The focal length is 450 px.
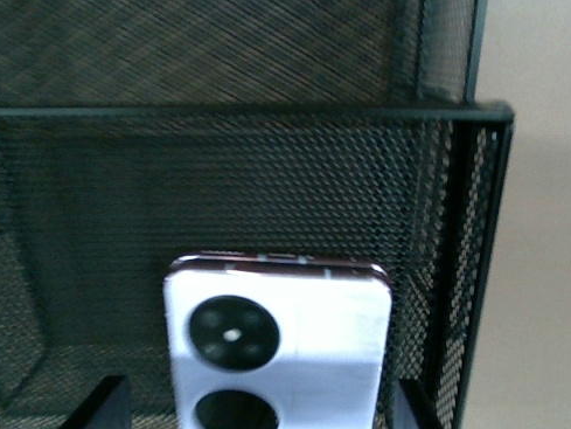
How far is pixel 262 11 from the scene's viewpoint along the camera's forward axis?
0.254 metres

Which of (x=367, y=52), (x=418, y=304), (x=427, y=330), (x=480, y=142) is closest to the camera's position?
(x=480, y=142)

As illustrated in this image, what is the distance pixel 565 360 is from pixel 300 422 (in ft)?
0.861

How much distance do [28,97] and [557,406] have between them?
44.2 cm

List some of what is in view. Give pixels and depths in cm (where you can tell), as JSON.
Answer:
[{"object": "squarish lilac-white phone", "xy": [279, 364], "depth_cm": 17.2}, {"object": "black mesh basket", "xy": [213, 177]}]

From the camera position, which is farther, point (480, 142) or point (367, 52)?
point (367, 52)

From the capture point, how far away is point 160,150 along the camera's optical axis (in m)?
0.280

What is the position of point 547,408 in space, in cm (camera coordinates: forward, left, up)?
(35.4, -21.2, -15.7)

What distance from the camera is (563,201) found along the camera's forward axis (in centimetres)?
29.4

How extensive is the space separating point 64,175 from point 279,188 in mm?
135

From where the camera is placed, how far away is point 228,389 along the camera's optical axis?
0.177m

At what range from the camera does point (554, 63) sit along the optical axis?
10.41 inches

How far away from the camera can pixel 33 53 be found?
0.261 metres

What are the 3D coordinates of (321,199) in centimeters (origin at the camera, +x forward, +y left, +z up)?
(29.2, -2.3, 1.0)

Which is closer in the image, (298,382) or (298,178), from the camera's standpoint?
(298,382)

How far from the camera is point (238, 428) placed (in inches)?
7.22

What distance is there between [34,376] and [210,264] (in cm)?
22.4

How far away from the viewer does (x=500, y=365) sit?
33.9cm
